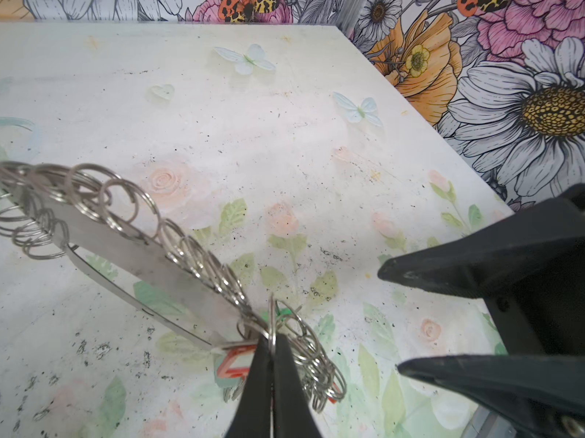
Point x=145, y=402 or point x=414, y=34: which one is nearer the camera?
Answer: point x=145, y=402
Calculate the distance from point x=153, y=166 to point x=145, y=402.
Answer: approximately 229 mm
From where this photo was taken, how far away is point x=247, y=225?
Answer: approximately 301 mm
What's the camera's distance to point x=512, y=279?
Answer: approximately 135 mm
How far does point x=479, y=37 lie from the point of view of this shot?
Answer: approximately 526 mm
